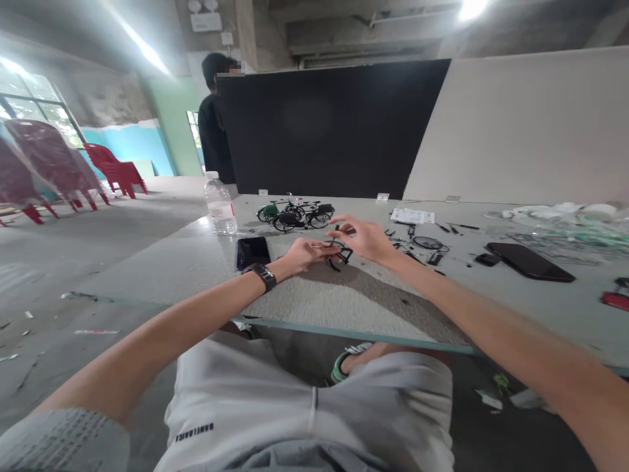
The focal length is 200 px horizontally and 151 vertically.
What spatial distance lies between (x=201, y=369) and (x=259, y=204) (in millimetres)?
714

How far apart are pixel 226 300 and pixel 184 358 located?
0.306 meters

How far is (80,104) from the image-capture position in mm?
3580

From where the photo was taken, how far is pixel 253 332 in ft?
3.211

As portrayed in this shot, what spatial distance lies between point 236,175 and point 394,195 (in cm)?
75.4

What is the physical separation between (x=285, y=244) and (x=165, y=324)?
1.111 ft

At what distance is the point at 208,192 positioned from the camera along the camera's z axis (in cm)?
48.2

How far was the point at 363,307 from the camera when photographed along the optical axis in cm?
34.3

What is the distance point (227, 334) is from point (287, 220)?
1.437 feet

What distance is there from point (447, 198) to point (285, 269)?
91.6 cm

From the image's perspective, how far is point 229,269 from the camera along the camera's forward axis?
16.24 inches

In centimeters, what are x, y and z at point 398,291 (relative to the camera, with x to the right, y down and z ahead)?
(14.6, 13.1, 38.5)

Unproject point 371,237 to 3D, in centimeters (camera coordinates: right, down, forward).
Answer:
(9.4, 0.3, 35.8)

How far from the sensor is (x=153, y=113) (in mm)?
4088

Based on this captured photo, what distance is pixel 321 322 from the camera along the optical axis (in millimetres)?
308

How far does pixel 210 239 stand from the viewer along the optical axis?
53.9 centimetres

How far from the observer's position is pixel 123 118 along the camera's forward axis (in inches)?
165.26

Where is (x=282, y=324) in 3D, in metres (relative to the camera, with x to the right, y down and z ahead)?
(-0.049, 0.175, 0.306)
